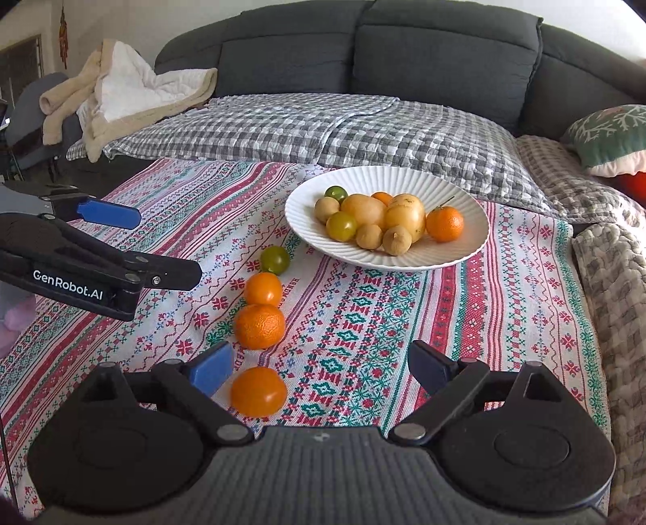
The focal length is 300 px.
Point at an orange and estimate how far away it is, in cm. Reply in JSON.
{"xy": [259, 325], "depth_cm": 19.9}
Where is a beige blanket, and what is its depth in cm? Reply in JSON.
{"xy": [120, 90], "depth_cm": 88.5}
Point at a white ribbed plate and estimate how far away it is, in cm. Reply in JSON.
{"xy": [366, 177], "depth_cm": 36.7}
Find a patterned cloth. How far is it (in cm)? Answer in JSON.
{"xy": [512, 305], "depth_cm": 22.3}
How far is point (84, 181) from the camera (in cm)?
94.2
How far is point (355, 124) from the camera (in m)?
0.483
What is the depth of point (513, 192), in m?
0.331
